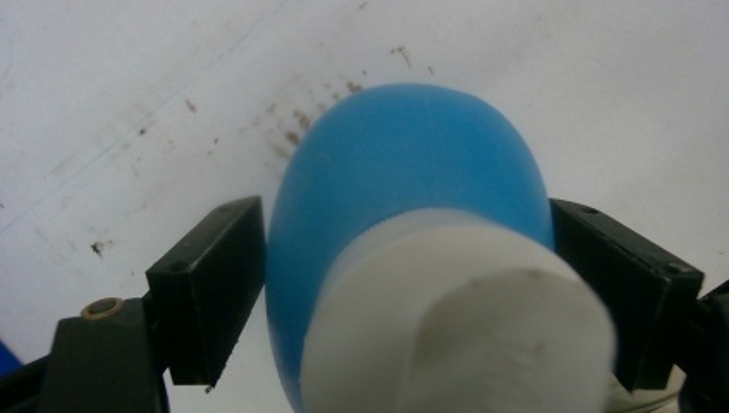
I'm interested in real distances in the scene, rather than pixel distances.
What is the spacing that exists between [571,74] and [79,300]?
326 mm

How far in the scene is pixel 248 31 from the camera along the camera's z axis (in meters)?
0.207

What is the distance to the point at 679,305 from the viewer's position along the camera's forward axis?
6.6 cm

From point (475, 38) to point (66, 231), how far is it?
0.868ft

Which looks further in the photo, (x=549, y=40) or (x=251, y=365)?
(x=251, y=365)

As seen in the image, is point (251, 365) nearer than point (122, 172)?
No

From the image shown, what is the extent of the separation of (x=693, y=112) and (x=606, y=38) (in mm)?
73

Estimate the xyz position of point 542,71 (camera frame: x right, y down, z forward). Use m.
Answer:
(0.104, -0.080, 0.218)

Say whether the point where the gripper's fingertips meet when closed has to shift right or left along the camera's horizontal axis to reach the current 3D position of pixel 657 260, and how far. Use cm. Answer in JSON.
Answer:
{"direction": "right", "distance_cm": 4.7}

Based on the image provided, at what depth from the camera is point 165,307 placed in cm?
7.0

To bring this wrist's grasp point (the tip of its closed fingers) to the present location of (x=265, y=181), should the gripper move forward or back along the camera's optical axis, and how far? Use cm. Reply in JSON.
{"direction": "forward", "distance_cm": 10.7}

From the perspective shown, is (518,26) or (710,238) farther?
(710,238)

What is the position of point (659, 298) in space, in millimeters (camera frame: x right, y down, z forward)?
(53, 16, 66)

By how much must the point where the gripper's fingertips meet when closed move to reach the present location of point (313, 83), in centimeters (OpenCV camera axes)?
(-3.9, -7.8, 9.9)

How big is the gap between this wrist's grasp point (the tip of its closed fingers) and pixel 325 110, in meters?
0.124

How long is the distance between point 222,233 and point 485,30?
19.6 cm

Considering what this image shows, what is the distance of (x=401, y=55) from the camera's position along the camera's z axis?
8.39 inches

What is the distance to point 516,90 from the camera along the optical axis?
219mm

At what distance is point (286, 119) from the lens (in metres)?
0.215

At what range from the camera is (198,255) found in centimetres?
7.3

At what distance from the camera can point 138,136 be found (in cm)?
21.3

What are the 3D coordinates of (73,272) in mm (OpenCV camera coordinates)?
(-176, 40, 223)

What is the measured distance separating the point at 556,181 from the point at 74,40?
28.8cm

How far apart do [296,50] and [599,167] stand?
19.5 centimetres

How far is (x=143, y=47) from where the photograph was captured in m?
0.205
